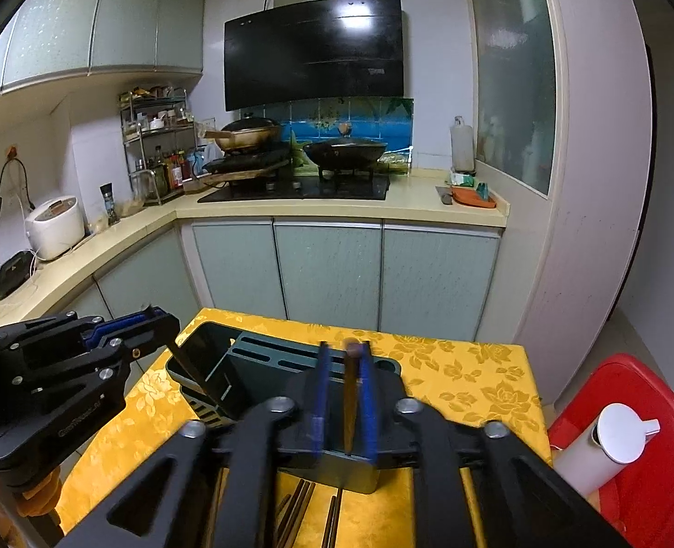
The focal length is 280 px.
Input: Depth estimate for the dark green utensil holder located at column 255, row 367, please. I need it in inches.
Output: 9.5 in.
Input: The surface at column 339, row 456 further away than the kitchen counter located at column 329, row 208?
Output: No.
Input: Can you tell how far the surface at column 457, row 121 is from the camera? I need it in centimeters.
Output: 107.8 cm.
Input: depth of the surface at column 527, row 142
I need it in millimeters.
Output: 586 mm.
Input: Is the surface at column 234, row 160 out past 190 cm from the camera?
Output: No.
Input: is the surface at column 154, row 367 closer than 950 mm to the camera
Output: Yes.
